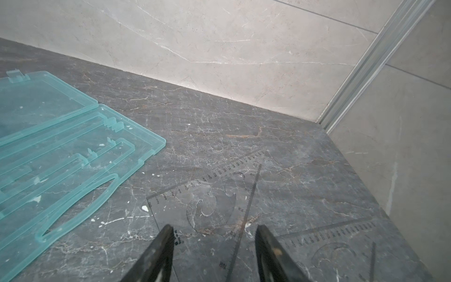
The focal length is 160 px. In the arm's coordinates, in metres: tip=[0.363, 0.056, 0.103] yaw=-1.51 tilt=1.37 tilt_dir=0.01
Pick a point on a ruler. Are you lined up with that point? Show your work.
Ruler: pixel (205, 206)
Going straight down, the gripper lands at: (195, 278)
Error right in the image ≈ 0.005 m
Error up in the image ≈ 0.070 m
Image right, in the arm's axes = (cos(yaw), sin(yaw)) = (cos(-1.51), sin(-1.51)) = (0.061, -0.998)
Image up, in the arm's axes = (-sin(yaw), cos(yaw)) = (0.998, 0.061)
Move = error right × image right + error up × image up = 0.005 × (0.061, -0.998) + 0.070 × (0.998, 0.061) = (0.070, -0.001) m
Goal = tip + move = (0.363, 0.056) + (0.070, -0.001) = (0.433, 0.055) m
Length of the move = √(0.070² + (-0.001)²) = 0.070 m
Lined up (within 0.02 m)? 0.070 ≥ 0.02, so no
